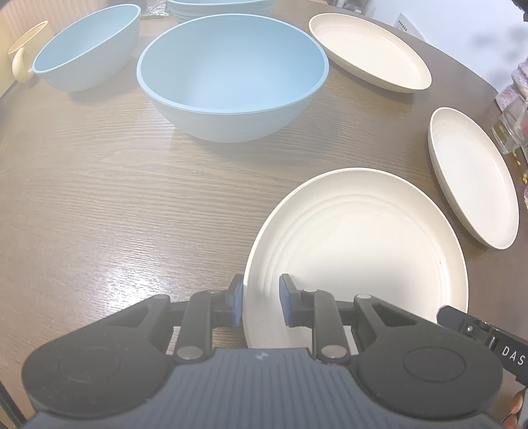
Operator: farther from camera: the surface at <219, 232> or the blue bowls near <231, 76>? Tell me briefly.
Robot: Probably the blue bowls near <231, 76>.
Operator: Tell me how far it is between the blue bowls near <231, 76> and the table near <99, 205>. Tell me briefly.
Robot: Approximately 17 cm.
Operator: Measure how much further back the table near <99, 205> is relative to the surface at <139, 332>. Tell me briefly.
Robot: Something like 11 cm.
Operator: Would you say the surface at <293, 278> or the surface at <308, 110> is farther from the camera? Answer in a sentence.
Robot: The more distant is the surface at <308, 110>.
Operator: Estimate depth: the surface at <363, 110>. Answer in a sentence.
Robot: The depth is 24 cm.
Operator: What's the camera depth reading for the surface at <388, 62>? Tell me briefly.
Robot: About 29 cm from the camera.
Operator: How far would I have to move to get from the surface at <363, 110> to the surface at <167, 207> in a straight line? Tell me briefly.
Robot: About 23 cm apart.
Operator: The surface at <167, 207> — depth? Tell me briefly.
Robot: 18 cm from the camera.
